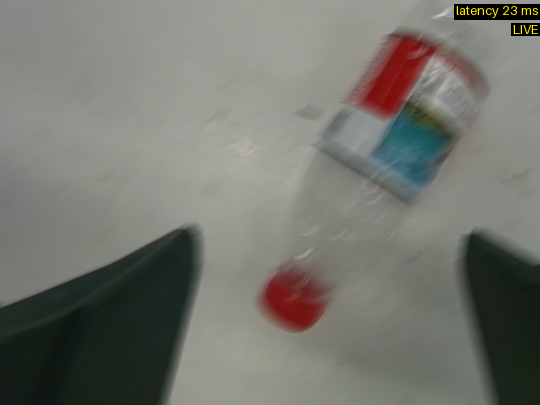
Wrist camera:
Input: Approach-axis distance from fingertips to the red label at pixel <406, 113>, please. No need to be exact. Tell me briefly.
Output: 3 inches more.
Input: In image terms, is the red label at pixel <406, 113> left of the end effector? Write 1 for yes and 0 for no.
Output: 0
